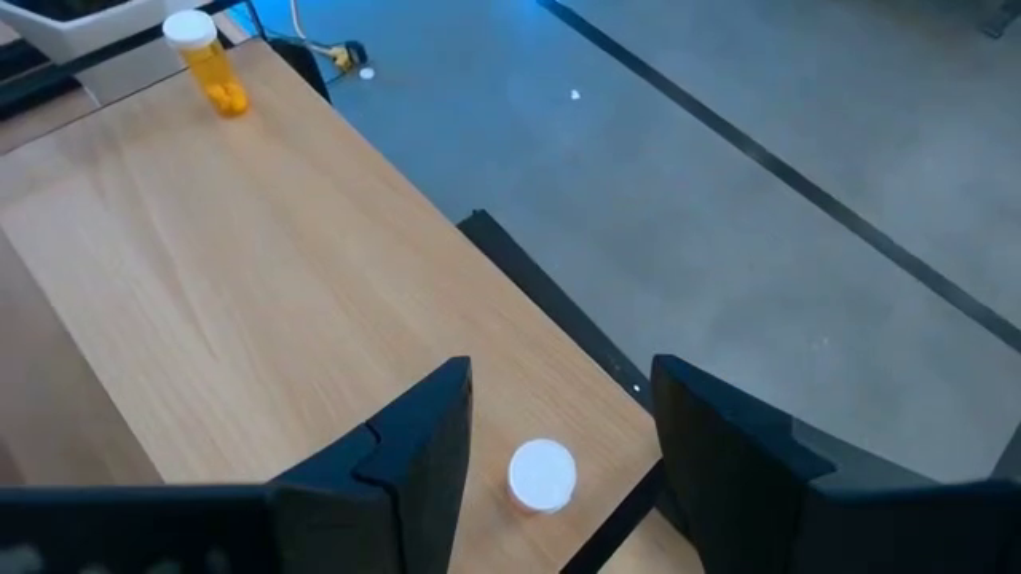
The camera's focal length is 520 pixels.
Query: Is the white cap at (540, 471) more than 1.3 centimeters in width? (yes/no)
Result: Yes.
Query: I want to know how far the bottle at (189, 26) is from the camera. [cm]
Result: 29.2 centimeters.
